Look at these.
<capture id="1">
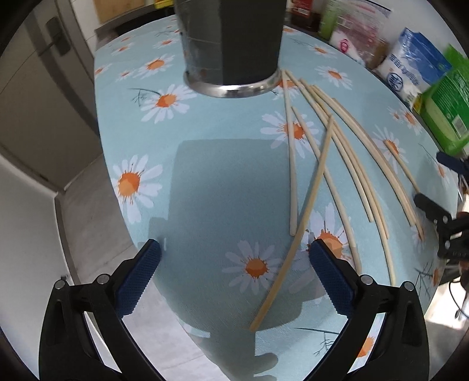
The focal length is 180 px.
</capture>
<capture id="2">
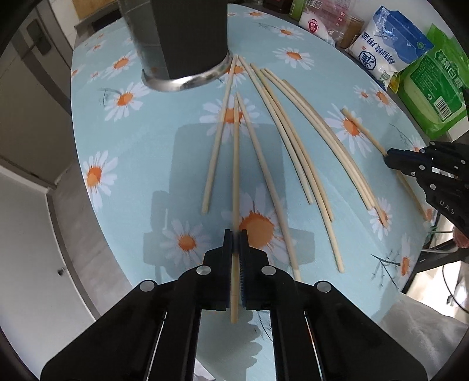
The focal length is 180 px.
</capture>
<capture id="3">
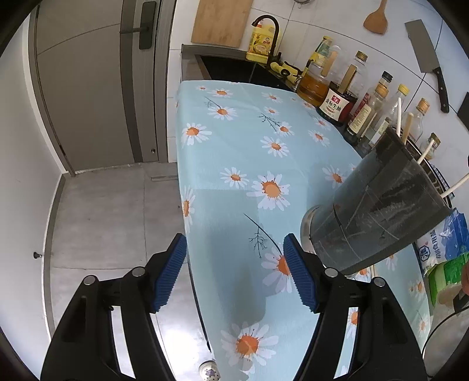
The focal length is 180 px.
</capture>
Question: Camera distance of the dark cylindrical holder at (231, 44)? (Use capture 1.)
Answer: 4.6 inches

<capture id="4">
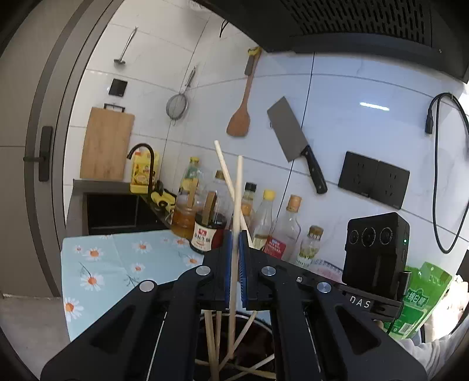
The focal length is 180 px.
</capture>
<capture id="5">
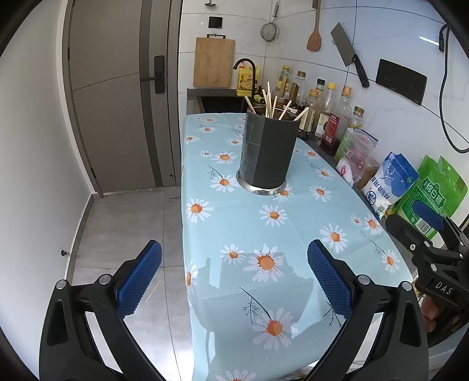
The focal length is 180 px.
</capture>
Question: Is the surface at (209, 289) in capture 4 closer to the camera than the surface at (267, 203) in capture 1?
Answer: Yes

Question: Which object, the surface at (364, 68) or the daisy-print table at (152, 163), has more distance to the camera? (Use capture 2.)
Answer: The surface at (364, 68)

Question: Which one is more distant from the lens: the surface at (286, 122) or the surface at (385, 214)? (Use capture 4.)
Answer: The surface at (286, 122)

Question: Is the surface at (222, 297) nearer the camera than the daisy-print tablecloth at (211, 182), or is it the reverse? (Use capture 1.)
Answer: The surface at (222, 297)

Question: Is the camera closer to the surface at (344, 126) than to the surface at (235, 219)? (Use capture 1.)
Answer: No

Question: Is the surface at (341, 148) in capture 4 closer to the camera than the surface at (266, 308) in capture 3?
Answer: No

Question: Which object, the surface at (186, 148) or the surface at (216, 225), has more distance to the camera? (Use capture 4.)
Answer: The surface at (186, 148)

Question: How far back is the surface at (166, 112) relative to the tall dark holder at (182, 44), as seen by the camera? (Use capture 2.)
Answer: 1.6 inches

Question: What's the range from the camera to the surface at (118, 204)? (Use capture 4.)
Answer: 31.9 inches

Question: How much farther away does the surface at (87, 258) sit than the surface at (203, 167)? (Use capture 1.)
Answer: 29.5 inches

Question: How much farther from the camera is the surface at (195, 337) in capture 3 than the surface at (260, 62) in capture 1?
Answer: 22.1 inches

